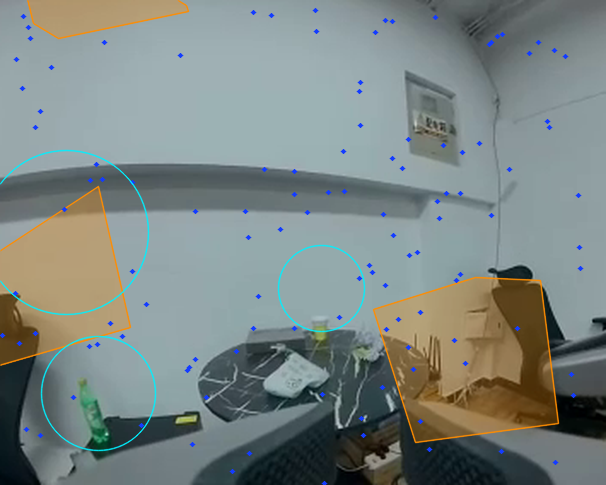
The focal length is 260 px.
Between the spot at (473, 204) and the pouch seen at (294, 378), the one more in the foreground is the pouch seen at (294, 378).
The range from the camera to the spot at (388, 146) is 1.31 metres.
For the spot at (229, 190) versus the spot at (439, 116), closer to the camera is the spot at (229, 190).
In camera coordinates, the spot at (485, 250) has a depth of 1.58 metres.
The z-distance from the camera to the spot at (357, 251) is 1.40 metres.
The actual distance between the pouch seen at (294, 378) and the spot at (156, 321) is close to 0.78 metres.
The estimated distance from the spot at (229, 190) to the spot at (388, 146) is 0.84 metres.
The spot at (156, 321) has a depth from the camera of 1.10 metres.
